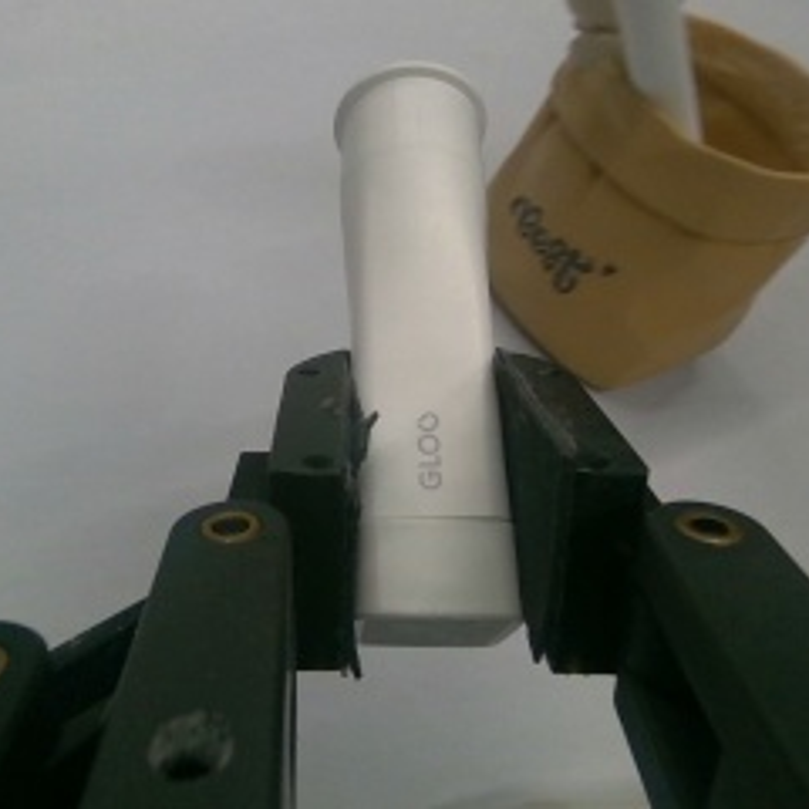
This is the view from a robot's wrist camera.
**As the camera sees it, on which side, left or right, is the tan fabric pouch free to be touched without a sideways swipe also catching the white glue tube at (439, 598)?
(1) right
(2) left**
(1) right

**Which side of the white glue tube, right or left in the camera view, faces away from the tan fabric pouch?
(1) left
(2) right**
(1) left

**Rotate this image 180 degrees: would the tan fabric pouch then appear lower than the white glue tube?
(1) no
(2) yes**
(2) yes

